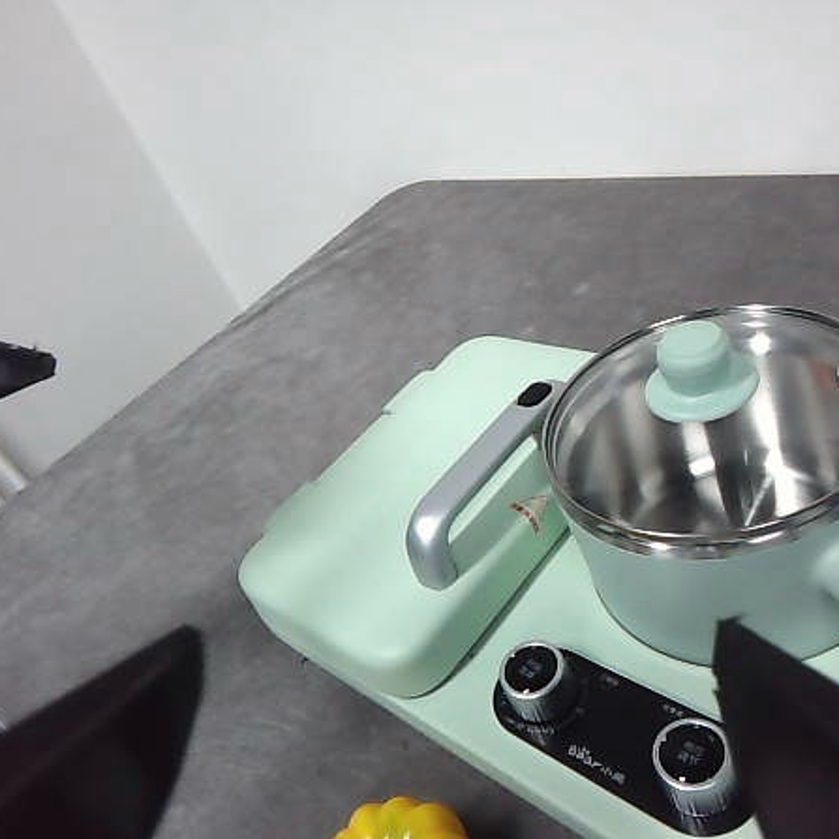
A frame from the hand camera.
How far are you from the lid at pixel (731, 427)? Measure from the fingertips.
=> About 27.0 cm straight-line.
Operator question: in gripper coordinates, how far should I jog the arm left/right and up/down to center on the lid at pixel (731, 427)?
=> Move the gripper 11.7 cm to the right and 5.1 cm down.
